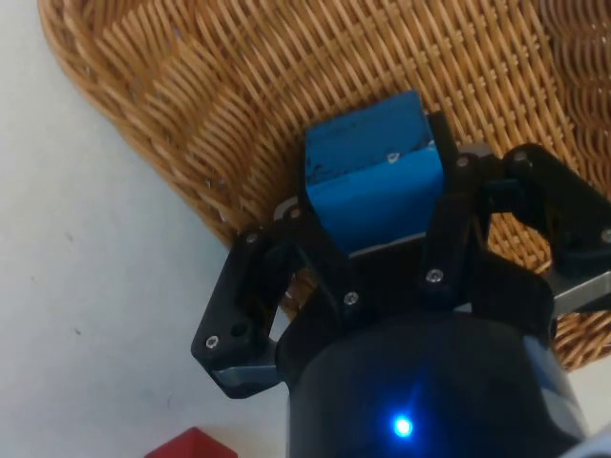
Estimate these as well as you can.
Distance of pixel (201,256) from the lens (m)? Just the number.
0.320

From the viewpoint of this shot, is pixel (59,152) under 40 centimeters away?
Yes

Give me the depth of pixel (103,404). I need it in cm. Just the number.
38.4

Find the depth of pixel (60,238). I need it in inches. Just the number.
11.8

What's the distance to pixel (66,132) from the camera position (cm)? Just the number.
26.7

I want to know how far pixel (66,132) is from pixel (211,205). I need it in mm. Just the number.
90

